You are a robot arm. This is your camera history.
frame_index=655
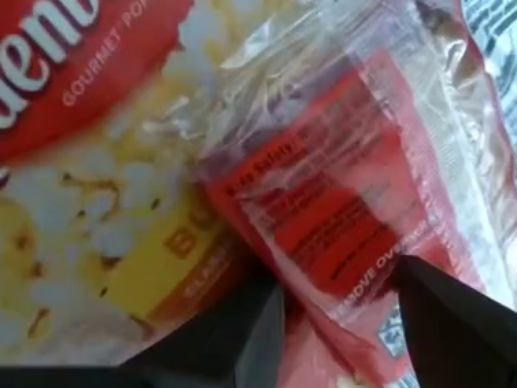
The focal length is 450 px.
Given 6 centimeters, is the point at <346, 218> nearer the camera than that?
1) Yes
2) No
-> 2)
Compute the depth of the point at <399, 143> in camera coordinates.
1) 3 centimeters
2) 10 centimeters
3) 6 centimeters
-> 2)
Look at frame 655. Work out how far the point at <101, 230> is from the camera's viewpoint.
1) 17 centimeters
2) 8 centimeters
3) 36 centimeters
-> 2)
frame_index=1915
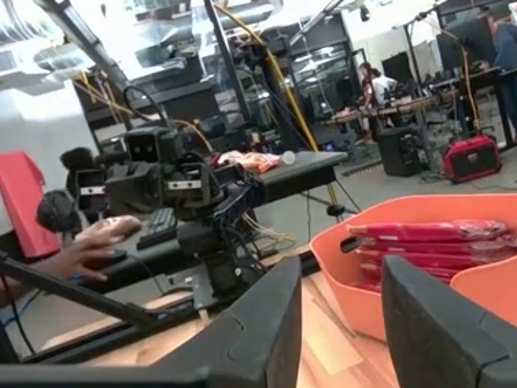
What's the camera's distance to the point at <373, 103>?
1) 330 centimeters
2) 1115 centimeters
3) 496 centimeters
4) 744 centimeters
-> 3)
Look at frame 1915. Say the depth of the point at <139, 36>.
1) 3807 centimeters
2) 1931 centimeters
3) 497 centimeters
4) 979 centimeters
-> 3)
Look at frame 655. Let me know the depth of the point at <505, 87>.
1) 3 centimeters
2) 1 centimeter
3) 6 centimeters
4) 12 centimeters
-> 4)
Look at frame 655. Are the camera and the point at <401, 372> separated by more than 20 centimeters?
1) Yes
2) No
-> 2)
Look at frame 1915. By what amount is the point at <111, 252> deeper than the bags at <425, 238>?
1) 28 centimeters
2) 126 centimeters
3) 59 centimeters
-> 3)
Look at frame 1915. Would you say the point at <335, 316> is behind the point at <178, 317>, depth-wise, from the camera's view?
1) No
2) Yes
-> 1)
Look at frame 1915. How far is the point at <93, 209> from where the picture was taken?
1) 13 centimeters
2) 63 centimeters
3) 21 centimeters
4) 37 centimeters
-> 2)
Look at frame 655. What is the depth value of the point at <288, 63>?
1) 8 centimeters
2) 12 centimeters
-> 1)
